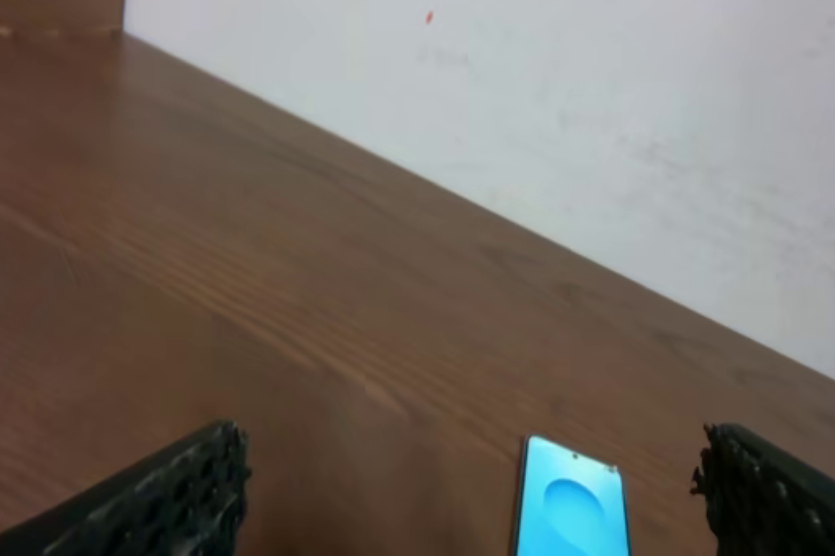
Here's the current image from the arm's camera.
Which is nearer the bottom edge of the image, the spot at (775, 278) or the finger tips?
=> the finger tips
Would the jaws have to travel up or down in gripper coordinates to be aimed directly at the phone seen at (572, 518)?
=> down
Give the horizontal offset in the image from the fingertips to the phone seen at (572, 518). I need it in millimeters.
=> 58 mm right
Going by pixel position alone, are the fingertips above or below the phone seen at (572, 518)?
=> above
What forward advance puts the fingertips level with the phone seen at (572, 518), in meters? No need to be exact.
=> about 0.13 m
